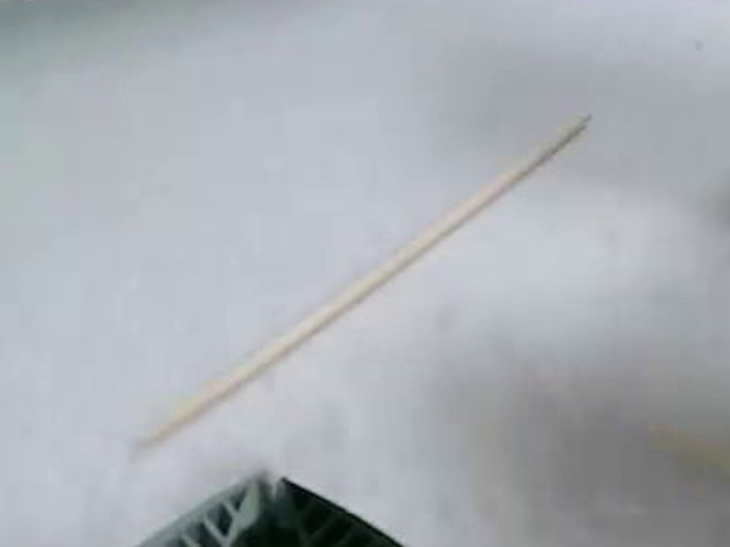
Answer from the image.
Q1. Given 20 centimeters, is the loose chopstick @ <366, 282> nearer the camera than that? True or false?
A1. false

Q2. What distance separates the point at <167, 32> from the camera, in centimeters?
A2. 39.3 centimeters.

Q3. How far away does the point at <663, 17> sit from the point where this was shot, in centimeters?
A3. The point at <663, 17> sits about 34.2 centimeters away.

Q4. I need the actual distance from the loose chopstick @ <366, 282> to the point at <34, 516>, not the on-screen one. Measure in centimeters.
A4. Roughly 12.5 centimeters in a straight line.

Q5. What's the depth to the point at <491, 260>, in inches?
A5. About 10.8 inches.

